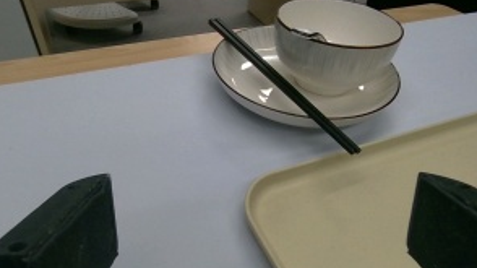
Q1. With columns numbered from the right edge, is the column shift that would bring the white bowl at [336, 60] to the centre negative or positive?
A1. Positive

Q2. To set a sponge in the same half of the image as the white bowl at [336, 60], should the robot put it in the left or right half?
A2. Right

Q3. To grab the white plate at [357, 98], should the gripper move toward the left or right side of the image?
A3. Right

